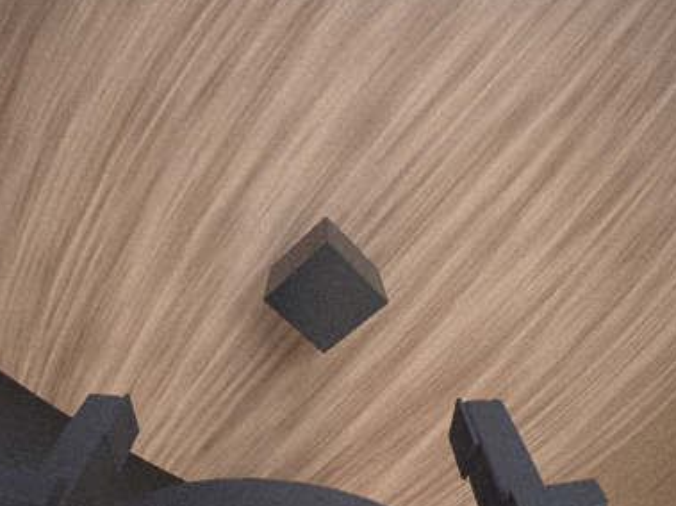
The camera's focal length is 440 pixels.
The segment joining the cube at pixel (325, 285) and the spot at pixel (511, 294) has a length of 12.8cm.
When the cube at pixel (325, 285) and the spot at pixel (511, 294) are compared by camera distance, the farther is the spot at pixel (511, 294).
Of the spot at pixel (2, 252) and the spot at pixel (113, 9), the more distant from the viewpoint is the spot at pixel (2, 252).
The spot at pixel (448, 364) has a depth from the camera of 28.1cm.
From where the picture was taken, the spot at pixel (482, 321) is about 27.0cm away.
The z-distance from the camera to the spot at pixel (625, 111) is 22.3cm.
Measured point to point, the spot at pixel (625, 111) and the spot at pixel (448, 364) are 20.0cm apart.
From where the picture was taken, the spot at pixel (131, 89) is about 21.0cm away.
